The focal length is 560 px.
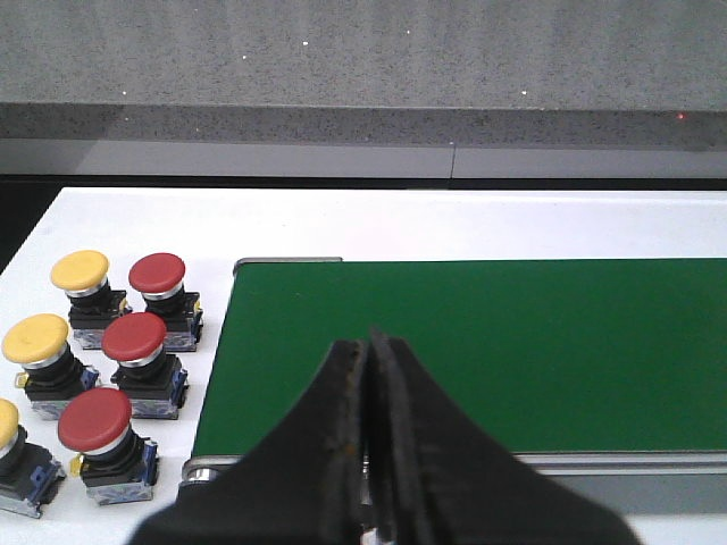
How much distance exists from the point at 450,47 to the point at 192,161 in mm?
316

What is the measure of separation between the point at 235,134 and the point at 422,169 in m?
0.193

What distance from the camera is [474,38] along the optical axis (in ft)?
2.173

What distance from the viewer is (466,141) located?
553mm

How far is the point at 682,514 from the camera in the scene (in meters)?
0.333

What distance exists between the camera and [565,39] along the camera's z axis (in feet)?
2.163

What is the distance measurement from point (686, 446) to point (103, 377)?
1.243 feet

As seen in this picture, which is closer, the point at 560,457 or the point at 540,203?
the point at 560,457

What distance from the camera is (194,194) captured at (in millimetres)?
584

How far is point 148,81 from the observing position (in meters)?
0.567

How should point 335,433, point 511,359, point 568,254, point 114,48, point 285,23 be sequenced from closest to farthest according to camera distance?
point 335,433 → point 511,359 → point 568,254 → point 114,48 → point 285,23

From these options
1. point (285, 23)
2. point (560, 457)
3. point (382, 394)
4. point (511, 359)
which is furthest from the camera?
point (285, 23)

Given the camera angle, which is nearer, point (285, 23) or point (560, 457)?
point (560, 457)

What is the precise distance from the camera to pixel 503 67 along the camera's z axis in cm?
59.6

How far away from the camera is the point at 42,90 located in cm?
55.2

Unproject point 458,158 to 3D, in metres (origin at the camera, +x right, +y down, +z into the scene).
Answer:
(0.097, -0.092, 0.574)

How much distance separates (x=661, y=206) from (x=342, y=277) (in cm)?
36.5

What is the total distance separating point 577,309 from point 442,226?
197 millimetres

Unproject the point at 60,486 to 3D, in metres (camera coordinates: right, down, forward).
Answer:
(-0.191, 0.150, 0.352)

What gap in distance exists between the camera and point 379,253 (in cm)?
51.5

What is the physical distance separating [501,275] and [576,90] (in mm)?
260

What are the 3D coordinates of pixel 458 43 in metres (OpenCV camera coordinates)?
(0.109, -0.236, 0.650)

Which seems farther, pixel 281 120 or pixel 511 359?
pixel 281 120
